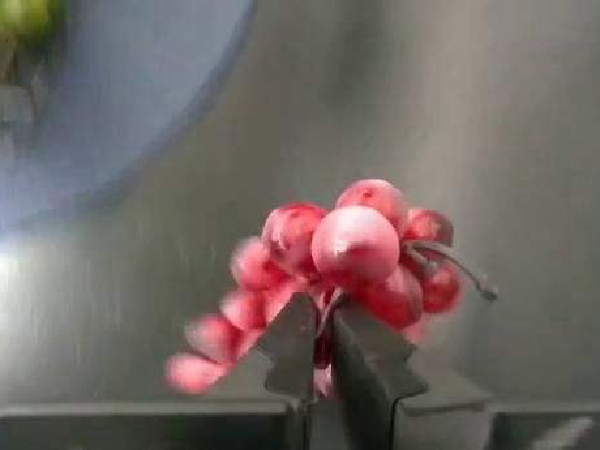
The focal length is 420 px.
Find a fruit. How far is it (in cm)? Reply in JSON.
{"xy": [355, 249], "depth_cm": 9.2}
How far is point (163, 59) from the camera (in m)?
0.233
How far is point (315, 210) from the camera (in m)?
0.111
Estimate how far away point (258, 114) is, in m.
0.217
